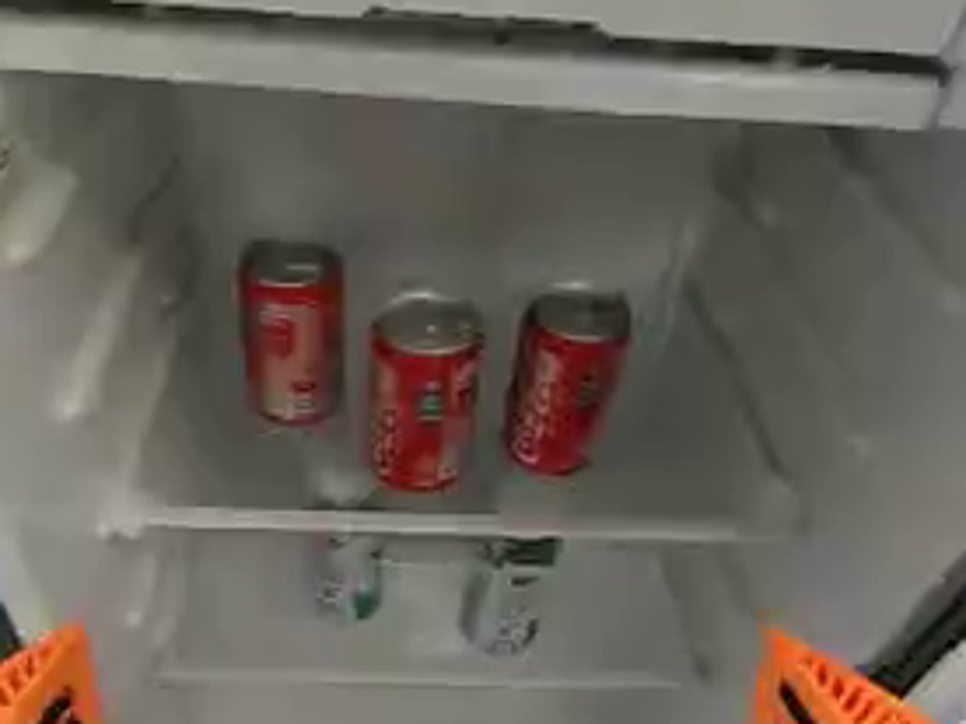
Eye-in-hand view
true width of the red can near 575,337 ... 2.1 inches
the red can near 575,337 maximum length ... 4.3 inches
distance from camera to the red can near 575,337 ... 16.9 inches
